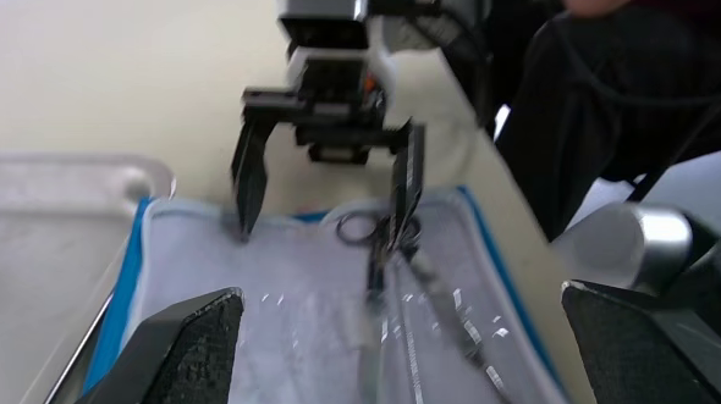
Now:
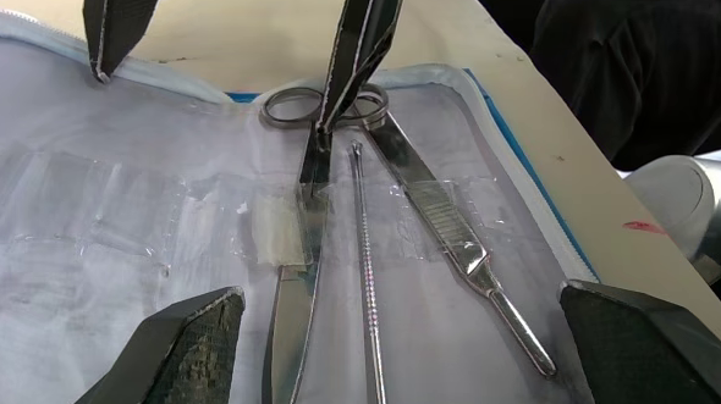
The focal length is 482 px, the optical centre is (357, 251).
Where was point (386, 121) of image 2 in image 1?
[417, 244]
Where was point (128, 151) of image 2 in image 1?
[257, 279]
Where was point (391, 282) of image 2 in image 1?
[425, 362]
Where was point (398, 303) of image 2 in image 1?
[430, 376]
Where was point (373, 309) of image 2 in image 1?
[415, 377]
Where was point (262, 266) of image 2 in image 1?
[351, 356]
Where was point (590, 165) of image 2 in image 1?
[546, 267]
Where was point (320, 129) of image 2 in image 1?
[372, 253]
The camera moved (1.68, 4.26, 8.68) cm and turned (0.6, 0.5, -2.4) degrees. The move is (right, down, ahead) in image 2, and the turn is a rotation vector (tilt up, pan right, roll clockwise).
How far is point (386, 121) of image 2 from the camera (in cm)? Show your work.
Same point in image 1: (417, 244)
Lens distortion: small
With the camera's turn undone = (417, 244) rotated by (-0.6, -0.5, 2.4) degrees = (413, 251)
Parallax in y = 251 - 121 = 130 px
Pixels from centre = 251 - 251 = 0 px
Depth = (focal length · move down - pixels from centre · move ahead) / parallax = (482 · 4.26 - 0 · 8.68) / 130 = (2053.32 - 0) / 130 = 2053.32 / 130 = 15.8 cm
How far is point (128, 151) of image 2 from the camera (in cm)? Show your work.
Same point in image 1: (257, 279)
Lens distortion: small
With the camera's turn undone = (257, 279) rotated by (-0.6, -0.5, 2.4) degrees = (251, 280)
Parallax in y = 280 - 151 = 129 px
Pixels from centre = 280 - 251 = 29 px
Depth = (focal length · move down - pixels from centre · move ahead) / parallax = (482 · 4.26 - 29 · 8.68) / 129 = (2053.32 - 251.72) / 129 = 1801.6 / 129 = 14.0 cm
